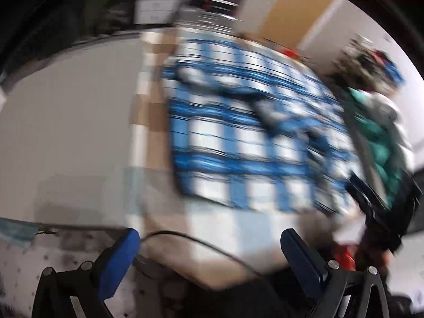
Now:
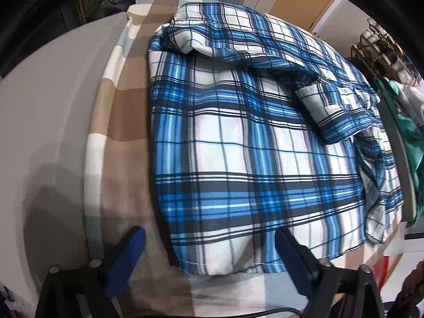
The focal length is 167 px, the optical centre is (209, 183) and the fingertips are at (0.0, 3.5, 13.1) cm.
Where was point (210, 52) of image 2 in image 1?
[201, 83]
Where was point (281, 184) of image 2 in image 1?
[241, 159]
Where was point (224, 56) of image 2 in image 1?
[209, 85]
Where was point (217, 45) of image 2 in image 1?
[205, 78]
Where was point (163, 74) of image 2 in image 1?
[173, 96]
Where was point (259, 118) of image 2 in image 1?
[230, 124]
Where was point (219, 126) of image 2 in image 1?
[205, 126]
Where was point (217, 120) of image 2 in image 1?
[204, 123]
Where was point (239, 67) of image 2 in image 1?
[218, 92]
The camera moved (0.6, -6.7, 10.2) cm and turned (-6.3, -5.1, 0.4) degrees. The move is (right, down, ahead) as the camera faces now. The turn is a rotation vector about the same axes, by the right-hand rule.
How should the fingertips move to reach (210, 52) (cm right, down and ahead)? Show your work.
Same point in image 1: (201, 83)
Lens distortion: too large to triangulate
Depth by eye: about 13.7 cm
Right of the camera: about 0.2 cm
Down from the camera: about -14.0 cm
Offset = (right, down, depth) - fingertips = (0.2, -14.0, 13.7) - (0.0, 3.5, 13.1) = (0.2, -17.5, 0.6) cm
Would closing now pinch that exact spot? no
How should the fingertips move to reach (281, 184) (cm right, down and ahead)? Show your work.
Same point in image 1: (241, 159)
Lens distortion: small
With the camera's turn undone = (241, 159) rotated by (6.3, 5.1, -0.4) degrees = (257, 139)
Parallax in y = 139 - 184 = -45 px
Pixels from centre = 139 - 183 = -44 px
Depth = (focal length * move down - pixels from centre * move ahead) / parallax = (167 * (-6.7) - (-44) * 10.2) / (-45) = (-1118.9 - (-448.8)) / (-45) = -670.1 / (-45) = 14.9 cm
Right of the camera: about 6.9 cm
Down from the camera: about 0.1 cm
Offset = (right, down, depth) - fingertips = (6.9, 0.1, 14.9) - (0.0, 3.5, 13.1) = (6.9, -3.4, 1.8) cm
Would closing now pinch that exact spot? no
